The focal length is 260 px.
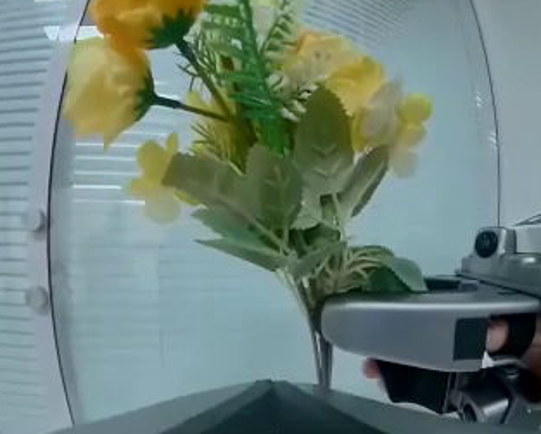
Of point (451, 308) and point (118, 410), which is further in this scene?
point (118, 410)

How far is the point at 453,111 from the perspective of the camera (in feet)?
2.00

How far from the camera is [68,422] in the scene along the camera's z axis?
0.28 meters

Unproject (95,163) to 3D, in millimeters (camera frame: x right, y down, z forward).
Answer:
(-256, -85, 346)

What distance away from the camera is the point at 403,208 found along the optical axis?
0.53 meters

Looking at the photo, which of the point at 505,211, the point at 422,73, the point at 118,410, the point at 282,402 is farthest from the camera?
the point at 505,211

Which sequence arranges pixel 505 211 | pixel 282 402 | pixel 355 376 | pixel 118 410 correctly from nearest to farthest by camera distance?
pixel 282 402
pixel 118 410
pixel 355 376
pixel 505 211

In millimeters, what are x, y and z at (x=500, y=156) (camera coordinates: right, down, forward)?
(723, -215, 671)

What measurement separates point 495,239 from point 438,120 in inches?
23.02

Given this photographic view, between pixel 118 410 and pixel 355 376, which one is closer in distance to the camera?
pixel 118 410

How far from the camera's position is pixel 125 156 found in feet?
1.18

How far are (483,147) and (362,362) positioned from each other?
2.310 ft

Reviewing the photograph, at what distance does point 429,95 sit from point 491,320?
0.67 meters

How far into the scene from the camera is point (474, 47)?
683mm

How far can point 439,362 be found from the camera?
92mm

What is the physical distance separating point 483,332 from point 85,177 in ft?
1.50

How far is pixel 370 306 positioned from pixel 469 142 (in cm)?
77.1

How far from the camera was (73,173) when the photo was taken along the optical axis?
1.092 feet

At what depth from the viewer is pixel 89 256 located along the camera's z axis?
33.6 cm

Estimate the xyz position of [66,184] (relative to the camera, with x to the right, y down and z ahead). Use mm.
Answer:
(-297, -56, 329)

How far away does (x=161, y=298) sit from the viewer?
36.9 centimetres

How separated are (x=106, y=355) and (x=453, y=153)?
87.0cm

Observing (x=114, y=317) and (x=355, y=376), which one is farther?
(x=355, y=376)
